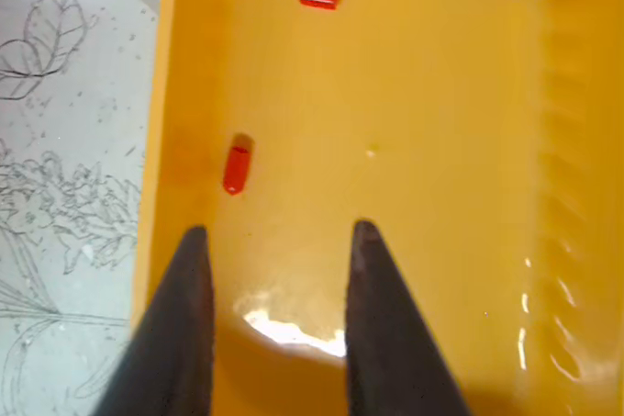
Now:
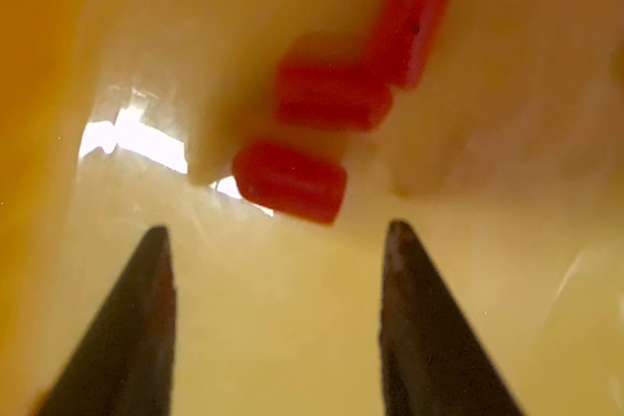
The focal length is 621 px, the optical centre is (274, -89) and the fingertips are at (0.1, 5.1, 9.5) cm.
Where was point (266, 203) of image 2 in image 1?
[311, 5]
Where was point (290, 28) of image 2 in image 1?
out of view
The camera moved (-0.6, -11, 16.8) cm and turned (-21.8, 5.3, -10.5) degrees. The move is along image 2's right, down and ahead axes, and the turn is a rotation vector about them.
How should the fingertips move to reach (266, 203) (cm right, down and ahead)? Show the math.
Match in image 1: (311, 5)
Lens distortion: small
Without the rotation = (311, 5) rotated by (21.8, -5.3, 10.5) degrees = (257, -233)
Shift in y = -233 - 203 = -436 px
Pixels from centre = -233 - (-89) = -144 px
Depth = (focal length * move down - pixels from centre * move ahead) / shift = (621 * (-11) - (-144) * 16.8) / (-436) = (-6831 - (-2419.2)) / (-436) = -4411.8 / (-436) = 10.1 cm
Right of the camera: about -0.1 cm
Down from the camera: about 4.4 cm
Offset = (right, down, depth) - fingertips = (-0.1, 4.4, 10.1) - (0.1, 5.1, 9.5) = (-0.2, -0.7, 0.6) cm
Between the fingers? maybe
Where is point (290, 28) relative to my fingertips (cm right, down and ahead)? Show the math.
Match in image 1: out of view, so can't triangulate
Depth by eye: about 10.0 cm
Right of the camera = (x - centre x) * depth / focal length = (290 - 274) * 10.0 / 621 = 0.3 cm
Down from the camera = (y - centre y) * depth / focal length = (28 - (-89)) * 10.0 / 621 = 1.9 cm
Offset = (right, down, depth) - fingertips = (0.3, 1.9, 10.0) - (0.1, 5.1, 9.5) = (0.2, -3.2, 0.5) cm
Between the fingers? no
